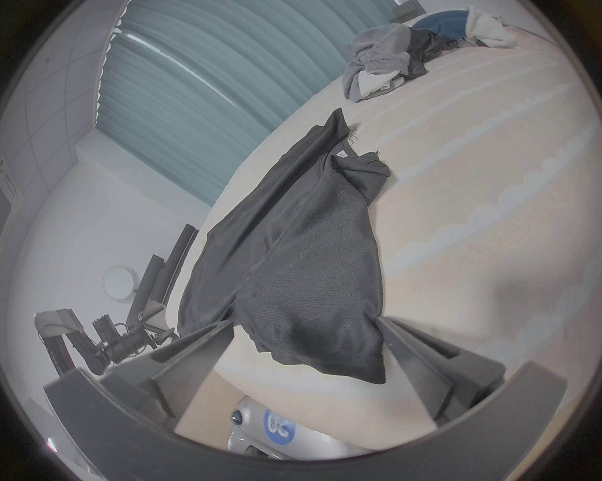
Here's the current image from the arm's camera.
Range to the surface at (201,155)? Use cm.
About 172.2 cm
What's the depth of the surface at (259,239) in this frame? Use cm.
About 26.8 cm
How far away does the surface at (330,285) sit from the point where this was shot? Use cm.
About 11.7 cm
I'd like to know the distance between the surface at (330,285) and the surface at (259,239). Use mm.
About 180 mm
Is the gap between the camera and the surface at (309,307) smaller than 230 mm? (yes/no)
Yes
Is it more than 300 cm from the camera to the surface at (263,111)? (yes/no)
No
